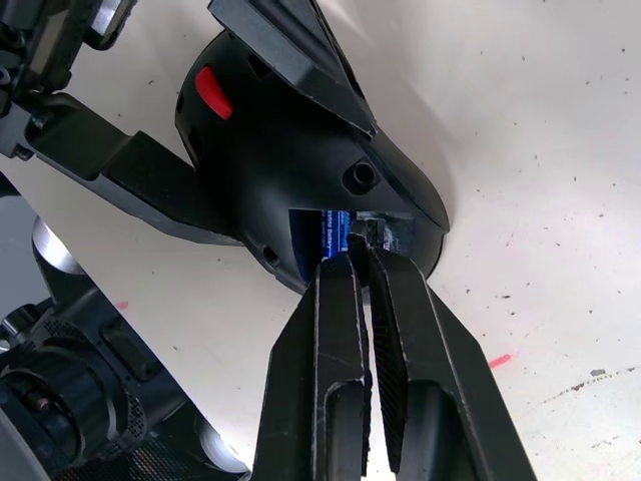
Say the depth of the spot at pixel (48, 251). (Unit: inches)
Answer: 13.7 in.
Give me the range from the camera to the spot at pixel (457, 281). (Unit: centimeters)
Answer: 14.0 cm.
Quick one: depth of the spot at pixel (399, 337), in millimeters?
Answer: 64 mm.
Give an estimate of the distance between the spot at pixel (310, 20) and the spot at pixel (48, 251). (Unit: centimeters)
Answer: 36.2 cm.
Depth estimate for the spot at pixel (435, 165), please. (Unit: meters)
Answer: 0.131 m.
